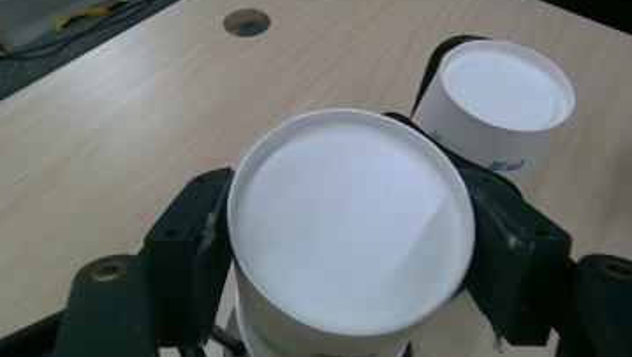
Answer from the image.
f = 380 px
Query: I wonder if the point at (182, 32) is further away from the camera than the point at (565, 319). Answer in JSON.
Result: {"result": true}
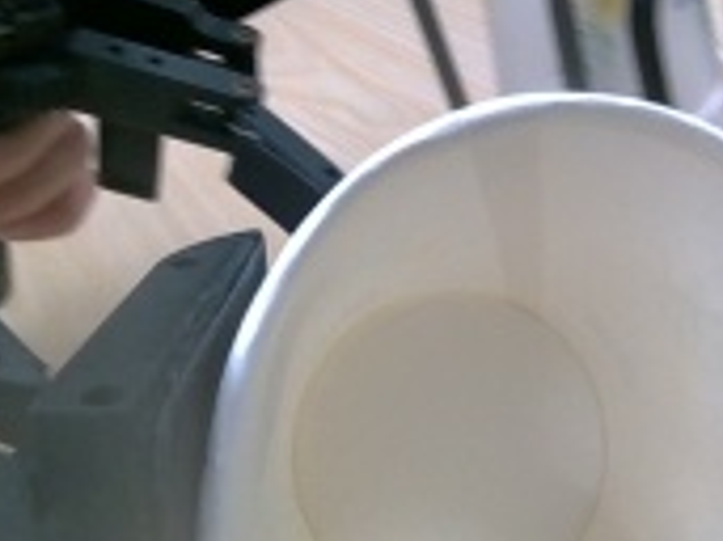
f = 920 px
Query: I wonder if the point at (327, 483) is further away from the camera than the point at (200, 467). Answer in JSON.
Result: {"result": true}
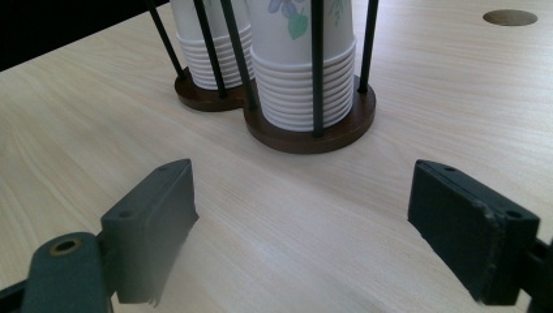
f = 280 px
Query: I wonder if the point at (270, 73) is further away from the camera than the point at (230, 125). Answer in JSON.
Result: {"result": false}
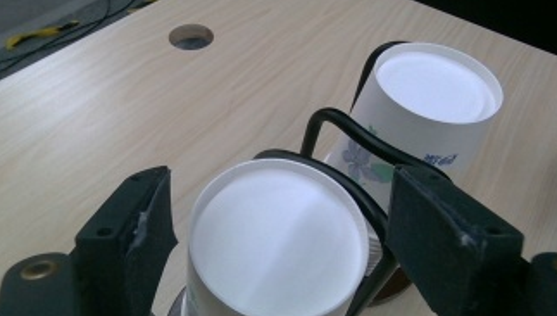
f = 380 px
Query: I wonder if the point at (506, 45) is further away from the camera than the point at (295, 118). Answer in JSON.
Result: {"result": true}
